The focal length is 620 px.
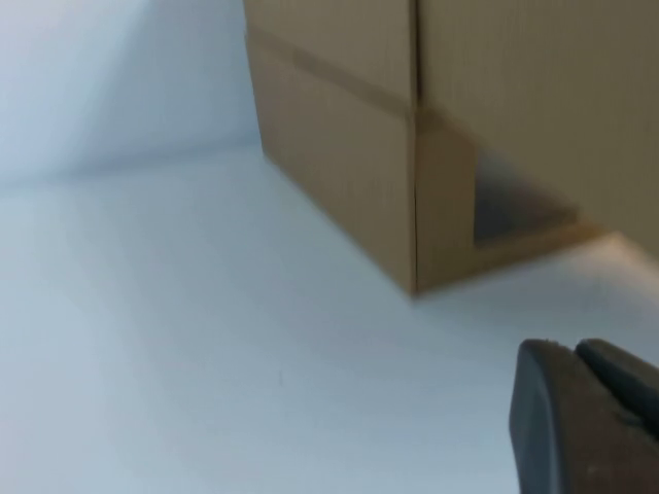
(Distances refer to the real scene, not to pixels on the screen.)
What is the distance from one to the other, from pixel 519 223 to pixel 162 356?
9.95 inches

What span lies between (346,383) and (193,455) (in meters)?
0.083

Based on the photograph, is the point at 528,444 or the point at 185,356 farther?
the point at 185,356

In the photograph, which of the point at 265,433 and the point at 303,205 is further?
the point at 303,205

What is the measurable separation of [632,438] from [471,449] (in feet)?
0.700

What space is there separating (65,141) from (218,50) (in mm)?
166

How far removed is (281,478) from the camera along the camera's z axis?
0.278m

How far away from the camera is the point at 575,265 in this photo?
0.416 m

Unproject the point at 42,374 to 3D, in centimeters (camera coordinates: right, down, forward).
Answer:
(-15.6, 6.7, 35.0)

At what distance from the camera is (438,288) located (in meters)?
0.399

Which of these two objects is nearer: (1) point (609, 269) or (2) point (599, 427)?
(2) point (599, 427)

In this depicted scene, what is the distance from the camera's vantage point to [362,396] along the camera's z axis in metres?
0.314

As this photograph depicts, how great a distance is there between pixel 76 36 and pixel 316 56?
0.814 ft

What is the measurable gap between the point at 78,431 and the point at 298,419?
0.109 meters

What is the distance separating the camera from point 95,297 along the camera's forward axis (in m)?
0.412

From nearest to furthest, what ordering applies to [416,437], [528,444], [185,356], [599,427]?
[599,427] → [528,444] → [416,437] → [185,356]

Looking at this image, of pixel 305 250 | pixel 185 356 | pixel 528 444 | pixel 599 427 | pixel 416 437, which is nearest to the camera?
pixel 599 427

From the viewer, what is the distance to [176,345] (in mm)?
362

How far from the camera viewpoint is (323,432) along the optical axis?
0.297 metres

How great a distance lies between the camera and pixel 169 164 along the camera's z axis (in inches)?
23.80

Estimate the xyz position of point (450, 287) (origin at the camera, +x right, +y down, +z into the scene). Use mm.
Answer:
(81, 21, 398)

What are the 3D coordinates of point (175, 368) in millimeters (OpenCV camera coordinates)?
(-81, 63, 345)

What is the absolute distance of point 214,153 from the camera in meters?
0.616
